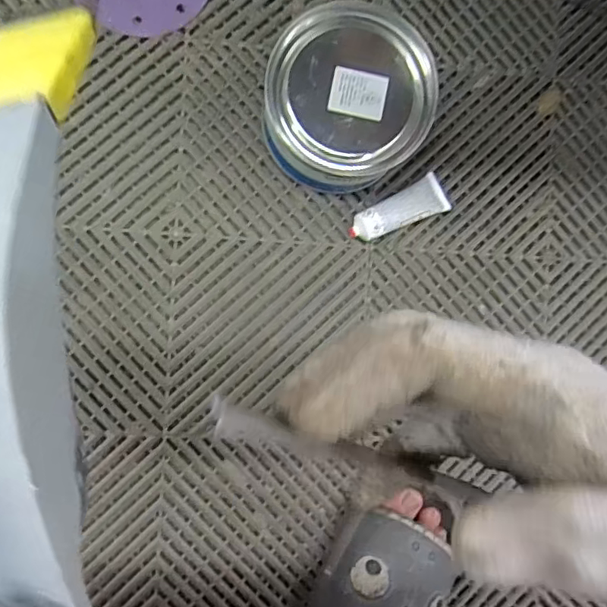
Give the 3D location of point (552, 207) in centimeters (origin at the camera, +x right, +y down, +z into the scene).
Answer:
(26.3, -10.1, 60.7)

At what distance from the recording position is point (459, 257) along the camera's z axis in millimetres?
603

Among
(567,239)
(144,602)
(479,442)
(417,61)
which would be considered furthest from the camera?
(567,239)

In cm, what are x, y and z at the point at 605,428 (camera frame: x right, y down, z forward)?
(8.9, 3.7, 16.9)

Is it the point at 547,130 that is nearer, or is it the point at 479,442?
the point at 479,442

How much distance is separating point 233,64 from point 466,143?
0.825 ft

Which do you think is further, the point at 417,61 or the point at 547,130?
the point at 547,130

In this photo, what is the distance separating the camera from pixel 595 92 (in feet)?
1.992

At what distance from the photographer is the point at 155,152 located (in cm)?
56.4

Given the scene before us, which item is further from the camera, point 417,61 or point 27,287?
point 417,61

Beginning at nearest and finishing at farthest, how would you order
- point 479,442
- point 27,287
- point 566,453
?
1. point 27,287
2. point 566,453
3. point 479,442

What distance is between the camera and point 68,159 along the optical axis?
0.548 meters

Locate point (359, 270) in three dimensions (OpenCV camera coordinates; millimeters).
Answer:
(58, -34, 594)

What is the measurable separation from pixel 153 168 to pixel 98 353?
0.188m

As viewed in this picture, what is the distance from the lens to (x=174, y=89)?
1.857 ft

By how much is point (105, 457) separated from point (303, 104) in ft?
1.246

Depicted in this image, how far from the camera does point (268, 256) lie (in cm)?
58.0

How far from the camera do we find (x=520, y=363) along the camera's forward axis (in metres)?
0.180

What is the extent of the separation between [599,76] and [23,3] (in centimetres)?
58.0

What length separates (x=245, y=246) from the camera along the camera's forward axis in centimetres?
57.7

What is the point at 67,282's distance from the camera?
1.807ft

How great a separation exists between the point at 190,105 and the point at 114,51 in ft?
0.283

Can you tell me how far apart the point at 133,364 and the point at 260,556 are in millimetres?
230
